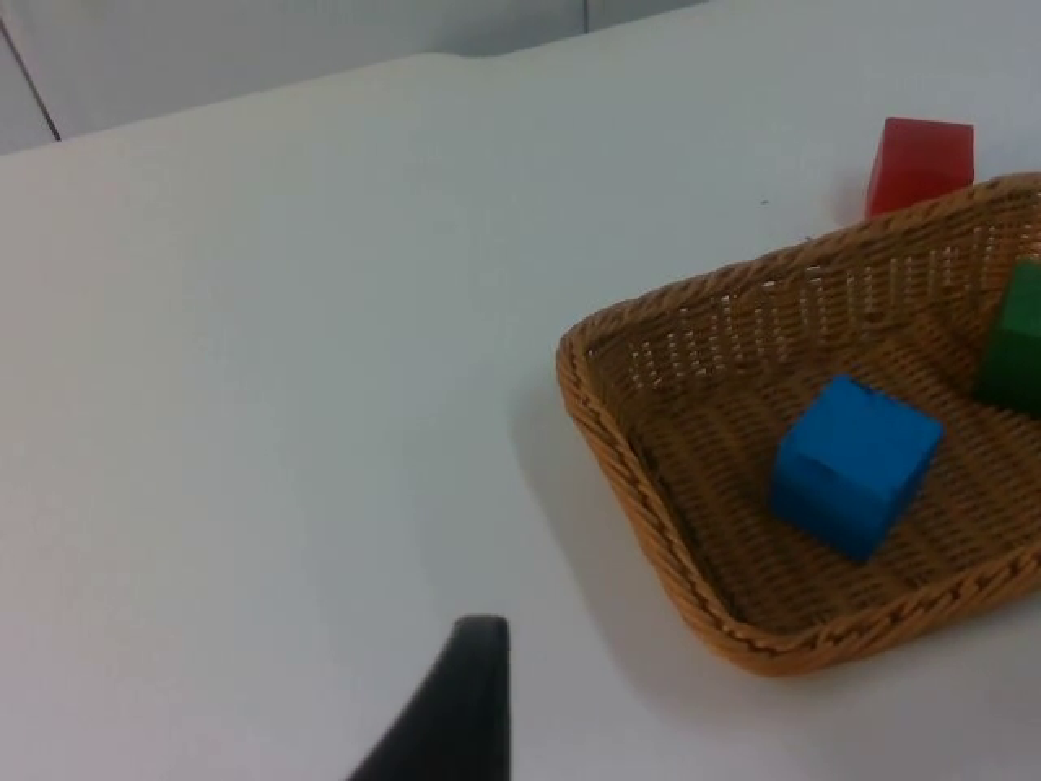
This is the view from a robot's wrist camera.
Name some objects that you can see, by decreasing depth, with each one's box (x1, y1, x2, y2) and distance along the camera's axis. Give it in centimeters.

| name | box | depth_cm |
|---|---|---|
| red cube | [865, 117, 974, 216] | 55.3 |
| brown wicker basket | [558, 174, 1041, 675] | 49.9 |
| blue cube | [769, 376, 943, 561] | 41.2 |

